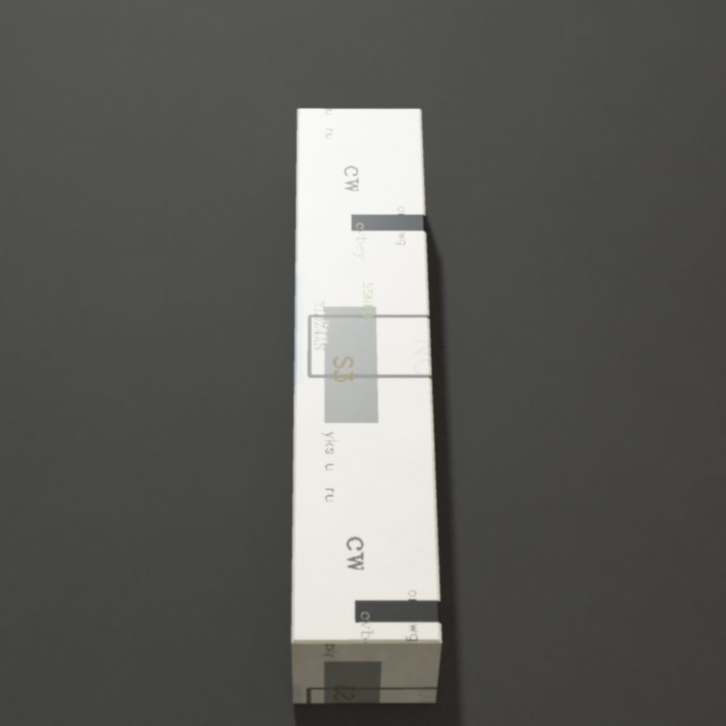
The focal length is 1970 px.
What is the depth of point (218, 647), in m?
0.575
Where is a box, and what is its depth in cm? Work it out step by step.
Pixel: (363, 415)
Edge pixels: (294, 405), (432, 405)
Apparent size = 432 - 294 = 138 px
Actual size ≈ 4.1 cm
Distance from the camera = focal length * actual size / apparent size = 1970 * 4.1 / 138 = 58.5 cm
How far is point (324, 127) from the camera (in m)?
0.643
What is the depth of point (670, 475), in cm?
61.3
